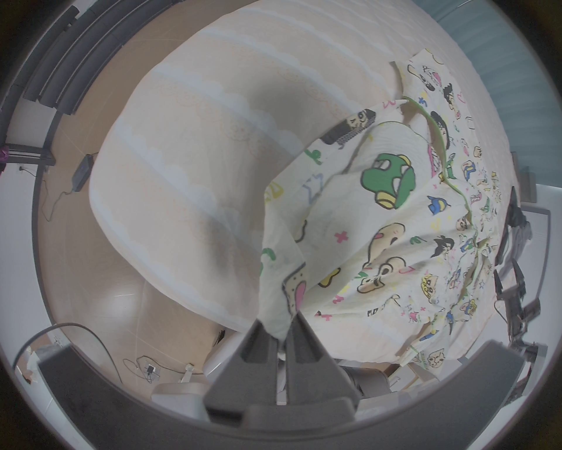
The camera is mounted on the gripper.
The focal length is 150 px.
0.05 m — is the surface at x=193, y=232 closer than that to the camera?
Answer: no
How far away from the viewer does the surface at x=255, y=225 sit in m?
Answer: about 0.120 m
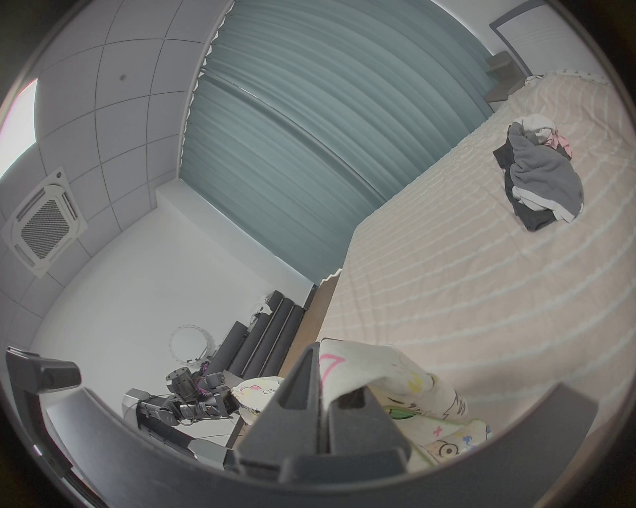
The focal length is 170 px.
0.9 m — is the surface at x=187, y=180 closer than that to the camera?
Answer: no
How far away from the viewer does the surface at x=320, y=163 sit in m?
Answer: about 1.516 m
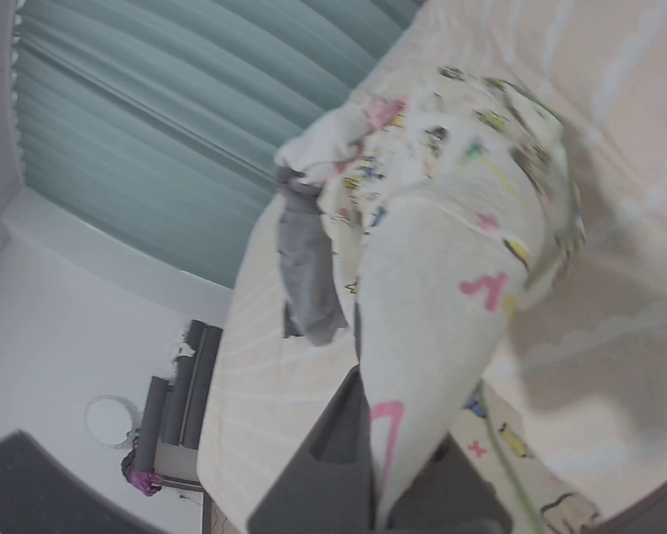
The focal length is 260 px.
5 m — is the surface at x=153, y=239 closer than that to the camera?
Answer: yes
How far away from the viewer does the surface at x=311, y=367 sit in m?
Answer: about 0.433 m
